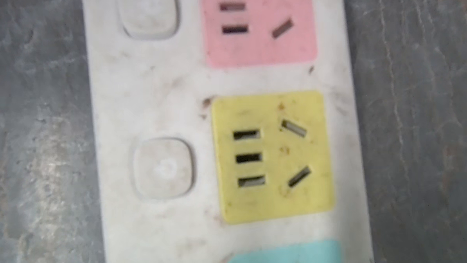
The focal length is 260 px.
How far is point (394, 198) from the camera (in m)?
0.114
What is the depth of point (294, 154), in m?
0.076
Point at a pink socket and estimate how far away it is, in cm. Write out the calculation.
Location: (255, 5)
Edges: (201, 9), (312, 0)
Span in pixels = sqrt((312 - 201)^2 + (9 - 0)^2) = 111 px
True span ≈ 3.4 cm
Depth = focal length * true span / span in pixels = 260 * 3.4 / 111 = 8.0 cm
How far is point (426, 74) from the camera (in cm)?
11.8
